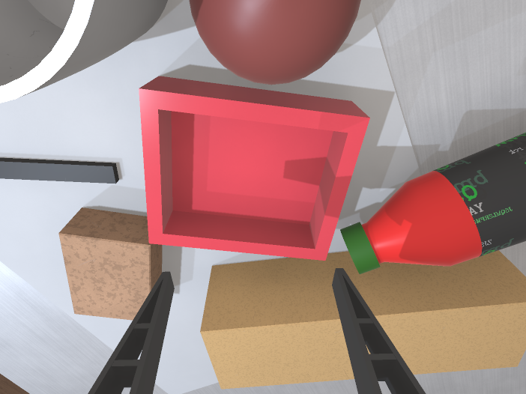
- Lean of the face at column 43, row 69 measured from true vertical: 90°
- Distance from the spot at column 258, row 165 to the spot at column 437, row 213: 0.10 meters
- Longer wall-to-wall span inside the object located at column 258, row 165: 0.09 meters
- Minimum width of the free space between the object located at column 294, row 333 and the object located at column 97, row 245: 0.04 meters
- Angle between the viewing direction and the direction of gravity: 30°
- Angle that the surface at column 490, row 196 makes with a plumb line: 45°
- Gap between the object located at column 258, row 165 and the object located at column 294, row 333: 0.02 meters
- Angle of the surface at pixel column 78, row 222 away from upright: 0°
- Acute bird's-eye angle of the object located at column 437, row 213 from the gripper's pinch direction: 27°
